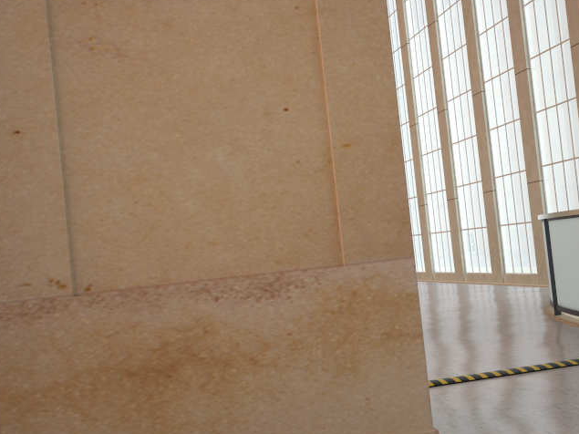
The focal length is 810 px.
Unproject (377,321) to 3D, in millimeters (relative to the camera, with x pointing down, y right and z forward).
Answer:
(771, 654, 5942)

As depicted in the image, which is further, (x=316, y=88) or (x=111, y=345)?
(x=316, y=88)

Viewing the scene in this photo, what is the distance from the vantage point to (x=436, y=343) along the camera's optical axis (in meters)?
12.0

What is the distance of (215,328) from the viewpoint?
5703 millimetres

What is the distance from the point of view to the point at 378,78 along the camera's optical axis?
6059 mm

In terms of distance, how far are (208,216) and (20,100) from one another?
58.9 inches

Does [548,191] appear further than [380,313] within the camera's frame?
Yes

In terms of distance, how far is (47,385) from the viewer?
215 inches

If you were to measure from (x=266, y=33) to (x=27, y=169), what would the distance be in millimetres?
1953

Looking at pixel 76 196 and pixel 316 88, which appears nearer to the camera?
pixel 76 196

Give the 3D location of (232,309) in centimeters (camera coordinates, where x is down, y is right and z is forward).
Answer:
(66, -40, 573)

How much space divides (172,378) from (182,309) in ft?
1.58

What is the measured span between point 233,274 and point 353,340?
1001mm

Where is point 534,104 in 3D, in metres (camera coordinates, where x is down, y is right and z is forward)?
(-3.49, 7.61, 24.88)

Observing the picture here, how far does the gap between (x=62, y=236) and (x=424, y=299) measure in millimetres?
15955

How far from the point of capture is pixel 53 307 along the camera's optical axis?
18.0 feet

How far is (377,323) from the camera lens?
234 inches

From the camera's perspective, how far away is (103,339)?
5544 millimetres

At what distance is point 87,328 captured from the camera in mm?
5530

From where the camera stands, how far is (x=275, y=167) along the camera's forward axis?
589cm

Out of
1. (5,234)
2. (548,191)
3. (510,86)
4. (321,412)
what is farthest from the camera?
(510,86)

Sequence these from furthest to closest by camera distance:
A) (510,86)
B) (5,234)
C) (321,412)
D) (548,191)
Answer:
(510,86) > (548,191) > (321,412) > (5,234)

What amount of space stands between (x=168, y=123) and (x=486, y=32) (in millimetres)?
23835
